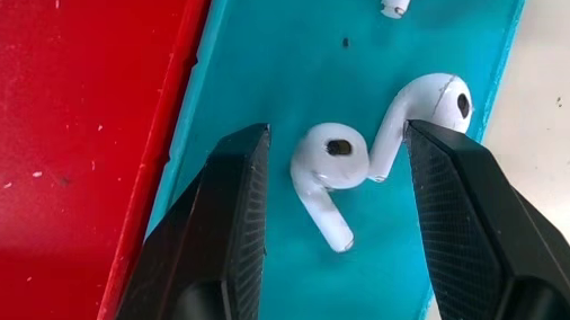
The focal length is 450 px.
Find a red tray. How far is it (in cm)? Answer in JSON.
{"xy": [85, 12], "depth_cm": 10.6}
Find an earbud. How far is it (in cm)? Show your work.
Pixel: (329, 161)
Edge pixels: (317, 225), (338, 124)
Span in pixels = √((338 - 317)² + (225 - 124)²) = 103 px
Physical span ≈ 2.6 cm
Distance = focal length · physical span / span in pixels = 450 · 2.6 / 103 = 11.4 cm
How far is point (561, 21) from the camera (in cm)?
12.7
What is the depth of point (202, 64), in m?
0.105
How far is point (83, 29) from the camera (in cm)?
10.7
